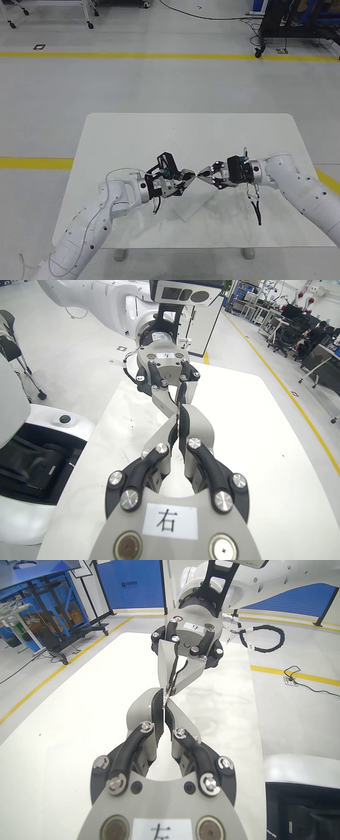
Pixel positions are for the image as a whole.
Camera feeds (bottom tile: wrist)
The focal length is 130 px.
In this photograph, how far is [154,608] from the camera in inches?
114.25

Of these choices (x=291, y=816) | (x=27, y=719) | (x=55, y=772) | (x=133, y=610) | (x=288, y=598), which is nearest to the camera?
(x=55, y=772)

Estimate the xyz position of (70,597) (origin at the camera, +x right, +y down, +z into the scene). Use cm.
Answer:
(-180.4, -195.1, 221.8)

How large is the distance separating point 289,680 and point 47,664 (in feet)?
10.832

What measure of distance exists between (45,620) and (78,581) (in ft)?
3.366

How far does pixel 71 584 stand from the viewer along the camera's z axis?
214.3cm

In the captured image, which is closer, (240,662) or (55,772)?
(55,772)

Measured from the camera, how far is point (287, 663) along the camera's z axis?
1.400 m

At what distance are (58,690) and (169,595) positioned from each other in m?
3.138

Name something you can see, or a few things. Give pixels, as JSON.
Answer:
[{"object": "thin silver key", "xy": [167, 696]}]

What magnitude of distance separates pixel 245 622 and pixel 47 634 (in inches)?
129.89

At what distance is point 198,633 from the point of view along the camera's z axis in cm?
16.3

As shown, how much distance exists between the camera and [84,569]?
202.8cm

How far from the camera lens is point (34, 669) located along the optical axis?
1903 millimetres

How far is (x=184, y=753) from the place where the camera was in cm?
8.8

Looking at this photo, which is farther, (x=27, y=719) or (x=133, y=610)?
(x=133, y=610)

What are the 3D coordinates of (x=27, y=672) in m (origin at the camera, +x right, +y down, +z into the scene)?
(-2.246, -0.455, 1.896)

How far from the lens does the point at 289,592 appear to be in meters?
1.902
